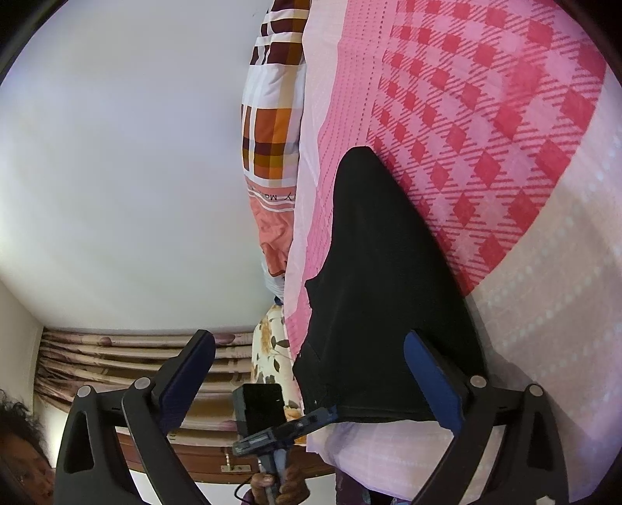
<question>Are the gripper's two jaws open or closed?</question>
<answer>Open</answer>
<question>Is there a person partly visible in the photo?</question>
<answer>Yes, part of a person's head and a hand are visible.</answer>
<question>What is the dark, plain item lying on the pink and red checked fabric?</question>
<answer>A piece of black cloth</answer>
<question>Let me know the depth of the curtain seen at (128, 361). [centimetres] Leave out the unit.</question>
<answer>113</answer>
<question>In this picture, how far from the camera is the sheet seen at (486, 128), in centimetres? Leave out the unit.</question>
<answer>7</answer>
